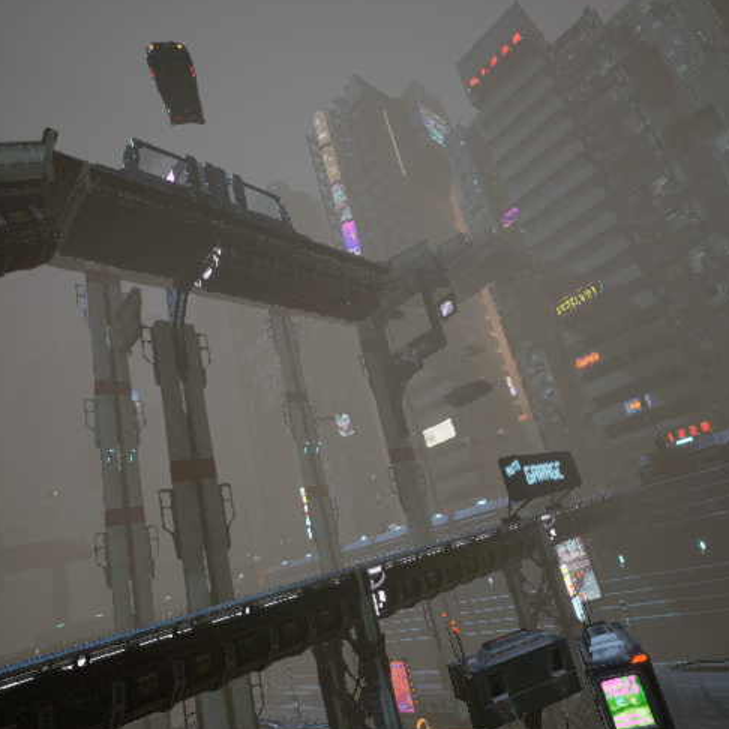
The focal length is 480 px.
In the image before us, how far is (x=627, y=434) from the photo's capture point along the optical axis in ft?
142

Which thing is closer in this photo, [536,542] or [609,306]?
[536,542]

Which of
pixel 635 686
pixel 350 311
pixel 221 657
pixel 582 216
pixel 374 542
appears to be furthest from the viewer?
pixel 374 542

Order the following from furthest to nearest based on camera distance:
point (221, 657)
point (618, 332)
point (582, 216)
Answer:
1. point (582, 216)
2. point (618, 332)
3. point (221, 657)

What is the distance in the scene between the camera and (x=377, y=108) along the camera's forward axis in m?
82.8

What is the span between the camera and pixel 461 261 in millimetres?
45312

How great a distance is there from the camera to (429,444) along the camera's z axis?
62633 mm

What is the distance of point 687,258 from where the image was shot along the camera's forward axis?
144 feet

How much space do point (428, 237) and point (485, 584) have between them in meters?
51.3

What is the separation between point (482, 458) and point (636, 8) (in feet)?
168

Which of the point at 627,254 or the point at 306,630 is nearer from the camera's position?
the point at 306,630

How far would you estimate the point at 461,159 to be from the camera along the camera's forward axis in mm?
63243

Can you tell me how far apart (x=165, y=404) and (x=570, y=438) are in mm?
39389

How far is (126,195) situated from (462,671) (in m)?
22.6

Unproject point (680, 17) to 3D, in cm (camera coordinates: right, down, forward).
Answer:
(3046, -3315, 4644)

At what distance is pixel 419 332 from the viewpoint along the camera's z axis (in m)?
66.2

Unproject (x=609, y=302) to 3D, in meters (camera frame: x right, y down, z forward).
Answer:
(24.28, -6.06, 46.09)

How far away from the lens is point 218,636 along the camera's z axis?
12.5 meters

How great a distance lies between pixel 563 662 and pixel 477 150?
63439mm

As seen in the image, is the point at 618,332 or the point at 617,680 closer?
the point at 617,680

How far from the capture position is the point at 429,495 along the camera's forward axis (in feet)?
168

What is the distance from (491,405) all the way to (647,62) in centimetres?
4196

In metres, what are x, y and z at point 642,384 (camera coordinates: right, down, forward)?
(26.15, 1.93, 42.99)
